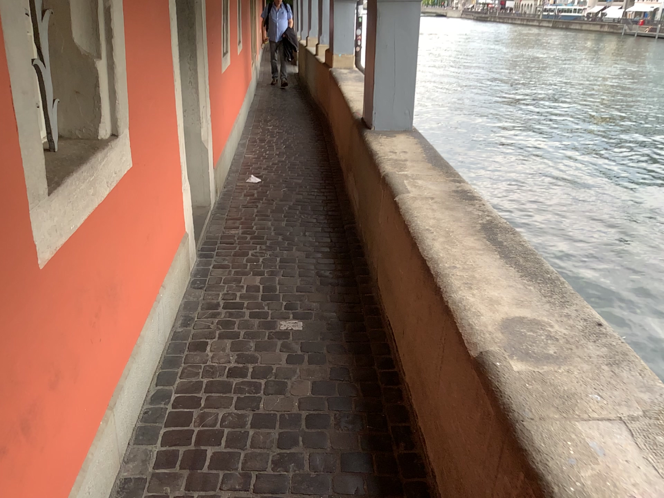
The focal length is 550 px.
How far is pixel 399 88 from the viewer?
375cm

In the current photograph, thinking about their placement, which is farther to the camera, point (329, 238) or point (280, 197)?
point (280, 197)

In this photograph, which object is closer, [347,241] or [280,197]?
[347,241]

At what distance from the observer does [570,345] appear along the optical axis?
1.45 m

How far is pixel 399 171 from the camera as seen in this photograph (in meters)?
2.93

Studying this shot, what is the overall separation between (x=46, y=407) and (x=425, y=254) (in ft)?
4.14

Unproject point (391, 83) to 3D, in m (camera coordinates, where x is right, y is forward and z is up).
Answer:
(0.44, 3.72, 1.12)

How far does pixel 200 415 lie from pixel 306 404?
396 millimetres

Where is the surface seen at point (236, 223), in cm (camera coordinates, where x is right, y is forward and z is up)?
(-64, 393, 19)

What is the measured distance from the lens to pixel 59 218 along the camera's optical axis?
1.37 m

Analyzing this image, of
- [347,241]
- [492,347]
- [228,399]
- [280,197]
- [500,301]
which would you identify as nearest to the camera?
[492,347]

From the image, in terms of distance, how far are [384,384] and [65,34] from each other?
169 centimetres

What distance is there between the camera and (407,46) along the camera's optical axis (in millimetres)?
3672

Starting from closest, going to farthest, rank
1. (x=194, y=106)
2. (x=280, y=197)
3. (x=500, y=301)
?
(x=500, y=301) → (x=194, y=106) → (x=280, y=197)

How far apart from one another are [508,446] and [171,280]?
1815 mm

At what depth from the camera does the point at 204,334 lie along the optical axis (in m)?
2.54

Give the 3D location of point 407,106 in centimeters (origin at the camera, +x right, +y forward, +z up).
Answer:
(56, 381, 99)

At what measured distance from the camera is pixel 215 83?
4.19m

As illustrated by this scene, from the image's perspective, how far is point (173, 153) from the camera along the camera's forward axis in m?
2.64

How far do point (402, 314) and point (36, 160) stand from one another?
1469 millimetres

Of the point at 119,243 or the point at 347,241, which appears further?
the point at 347,241

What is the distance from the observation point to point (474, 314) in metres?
1.57

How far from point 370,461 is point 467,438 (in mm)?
527
